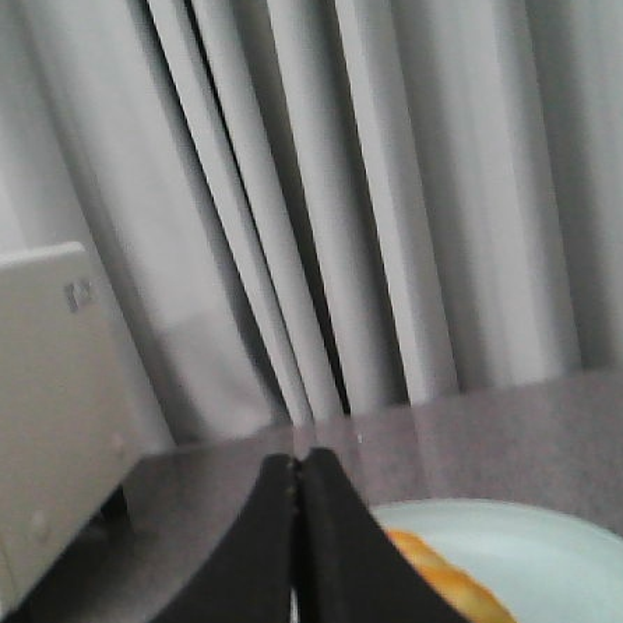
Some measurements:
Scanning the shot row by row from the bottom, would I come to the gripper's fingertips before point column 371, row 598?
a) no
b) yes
a) no
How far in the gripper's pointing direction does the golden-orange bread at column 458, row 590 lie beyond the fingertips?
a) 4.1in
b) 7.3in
a) 4.1in
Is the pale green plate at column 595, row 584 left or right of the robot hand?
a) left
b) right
b) right
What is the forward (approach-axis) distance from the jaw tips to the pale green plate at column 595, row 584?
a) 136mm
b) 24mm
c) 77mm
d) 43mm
a) 136mm
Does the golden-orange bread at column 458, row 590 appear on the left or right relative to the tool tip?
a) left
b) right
b) right
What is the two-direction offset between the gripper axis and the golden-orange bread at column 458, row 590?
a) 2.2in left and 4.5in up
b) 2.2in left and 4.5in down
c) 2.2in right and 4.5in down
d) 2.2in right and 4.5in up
c) 2.2in right and 4.5in down
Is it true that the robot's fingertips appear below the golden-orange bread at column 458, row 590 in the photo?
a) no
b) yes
a) no
